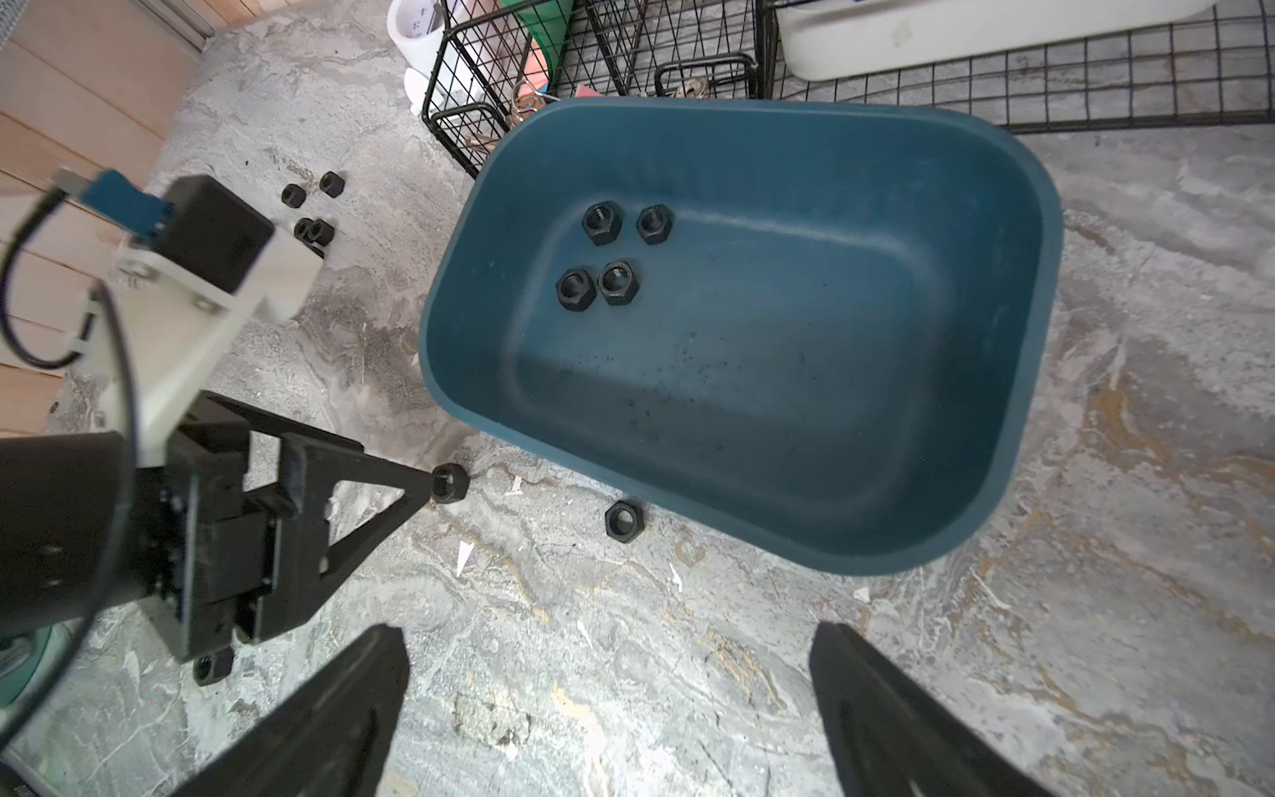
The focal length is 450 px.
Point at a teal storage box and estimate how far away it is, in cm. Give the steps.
Location: (897, 386)
Opposite edges: (458, 221), (1035, 383)
Apparent span = sqrt((1035 - 458)**2 + (383 - 221)**2) = 599 px
True span ~ 25.2 cm
Depth = focal length * true span / apparent span = 450 * 25.2 / 599 = 18.9 cm
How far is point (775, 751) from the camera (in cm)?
19.0
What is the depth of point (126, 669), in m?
0.332
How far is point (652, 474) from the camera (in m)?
0.232
